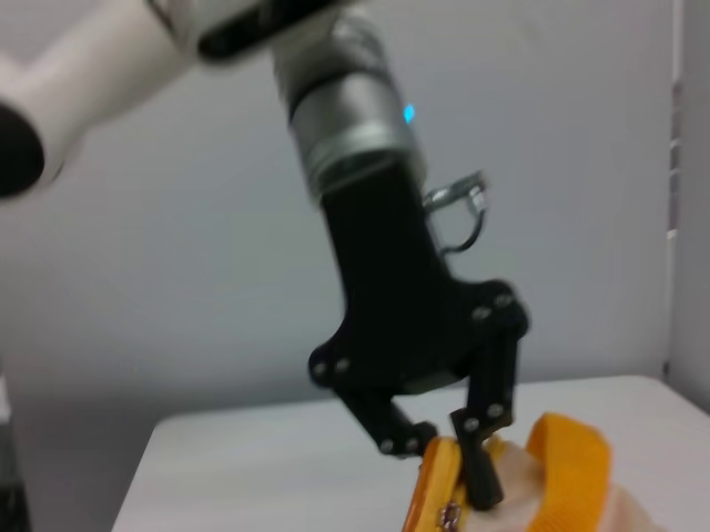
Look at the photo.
**Need depth of the surface at x=233, y=222 from the camera. Answer in mm.**
The range from the camera to the surface at x=233, y=222 is 756 mm.

**What depth would a depth sensor at the camera report for the surface at x=28, y=466 (mm)?**
In this image, the depth of the surface at x=28, y=466 is roughly 792 mm.

**How far off is the surface at x=683, y=36 from whoever took this picture (mm)?**
In camera coordinates, the surface at x=683, y=36 has a depth of 747 mm.

**What is the depth value of the surface at x=645, y=345 (mm)?**
Relative to the camera, the surface at x=645, y=345 sits at a depth of 834 mm.

**Depth-wise, which is further back, the surface at x=225, y=283 or the surface at x=247, y=466?**
Given the surface at x=225, y=283 and the surface at x=247, y=466, the farther one from the lens is the surface at x=225, y=283.

**Give the 3D distance separating the surface at x=225, y=283 and the surface at x=645, y=345. Answer in mm.**
Straight-line distance, the surface at x=225, y=283 to the surface at x=645, y=345: 514 mm.

**The surface at x=112, y=200 is how far from the camera (mm)?**
The camera is separated from the surface at x=112, y=200 by 735 mm.

